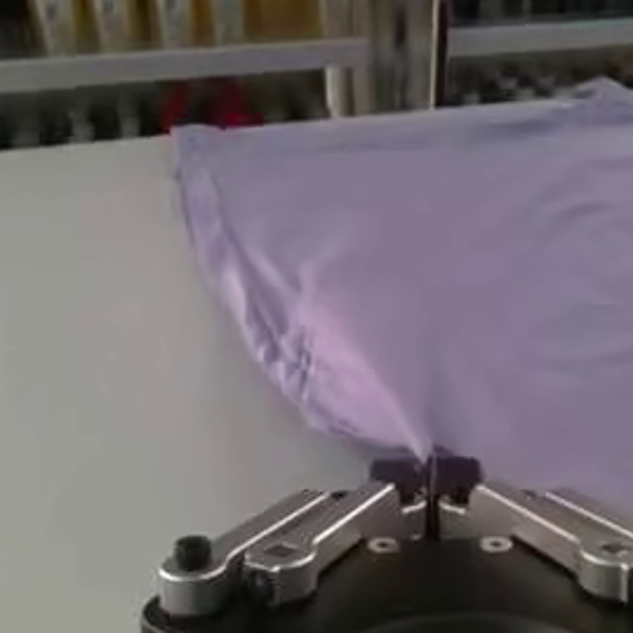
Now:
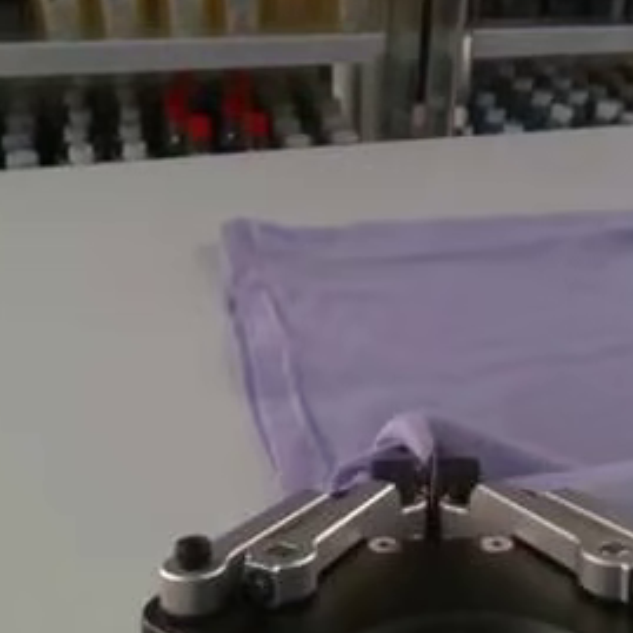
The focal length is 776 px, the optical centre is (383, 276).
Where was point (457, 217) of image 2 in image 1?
[398, 177]
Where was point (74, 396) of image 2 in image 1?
[37, 322]
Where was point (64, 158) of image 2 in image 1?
hidden
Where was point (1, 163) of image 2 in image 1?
hidden
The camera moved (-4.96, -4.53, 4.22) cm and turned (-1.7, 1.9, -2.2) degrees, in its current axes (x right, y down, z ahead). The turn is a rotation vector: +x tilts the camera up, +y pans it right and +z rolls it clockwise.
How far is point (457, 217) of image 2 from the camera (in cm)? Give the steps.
In image 1: (398, 177)
Lens distortion: small
Corrected for the turn = (398, 177) rotated by (1.7, -1.9, 2.2) degrees = (377, 154)
Parallax in x = 377 - 457 = -80 px
Pixels from centre = 377 - 383 = -6 px
Depth = (focal length · move right - pixels from centre · move ahead) / parallax = (776 · (-4.96) - (-6) · 4.22) / (-80) = (-3848.96 - (-25.32)) / (-80) = -3823.64 / (-80) = 47.8 cm
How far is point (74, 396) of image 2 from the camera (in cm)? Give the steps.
In image 1: (37, 322)
Lens distortion: small
Corrected for the turn = (37, 322) rotated by (1.7, -1.9, 2.2) degrees = (5, 285)
Parallax in y = 285 - 396 = -111 px
Pixels from centre = 285 - 276 = 9 px
Depth = (focal length · move down - pixels from centre · move ahead) / parallax = (776 · (-4.53) - 9 · 4.22) / (-111) = (-3515.28 - 37.98) / (-111) = -3553.26 / (-111) = 32.0 cm
